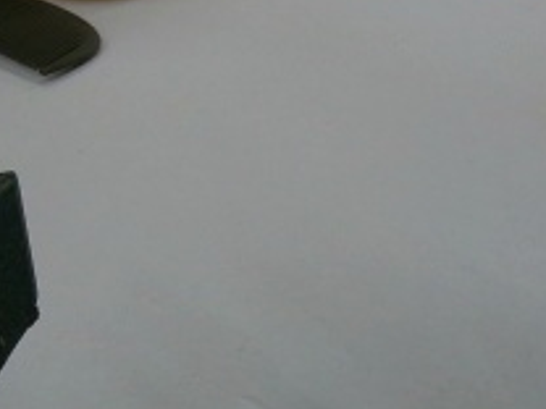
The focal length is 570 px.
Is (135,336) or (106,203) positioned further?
(106,203)

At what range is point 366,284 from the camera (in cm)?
16.7

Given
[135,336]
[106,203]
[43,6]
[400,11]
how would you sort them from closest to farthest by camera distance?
[135,336], [106,203], [43,6], [400,11]

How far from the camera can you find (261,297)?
0.531ft

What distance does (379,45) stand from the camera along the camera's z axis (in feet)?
0.943

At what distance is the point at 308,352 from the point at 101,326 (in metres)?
0.056

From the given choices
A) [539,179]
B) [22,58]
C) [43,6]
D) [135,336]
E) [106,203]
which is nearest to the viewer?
[135,336]

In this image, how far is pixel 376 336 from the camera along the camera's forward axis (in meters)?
0.154

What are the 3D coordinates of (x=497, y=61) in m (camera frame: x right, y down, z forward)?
(0.111, -0.071, 0.282)

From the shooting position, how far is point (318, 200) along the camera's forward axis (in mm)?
195

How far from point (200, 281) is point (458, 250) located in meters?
0.081

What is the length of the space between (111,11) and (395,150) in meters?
0.176

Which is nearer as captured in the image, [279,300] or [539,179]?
[279,300]

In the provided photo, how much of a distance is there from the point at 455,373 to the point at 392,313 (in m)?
0.023

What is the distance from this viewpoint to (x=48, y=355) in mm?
144

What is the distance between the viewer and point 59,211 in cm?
18.4

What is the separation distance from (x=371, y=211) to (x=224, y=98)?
3.42 inches

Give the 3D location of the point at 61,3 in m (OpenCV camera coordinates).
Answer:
(-0.114, -0.108, 0.305)

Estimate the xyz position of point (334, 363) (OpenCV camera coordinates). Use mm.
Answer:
(16, 41, 147)

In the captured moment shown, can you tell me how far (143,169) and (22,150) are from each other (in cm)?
4.6

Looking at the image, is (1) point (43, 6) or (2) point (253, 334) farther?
(1) point (43, 6)

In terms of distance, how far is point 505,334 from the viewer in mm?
156

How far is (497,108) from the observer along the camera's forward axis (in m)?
0.247
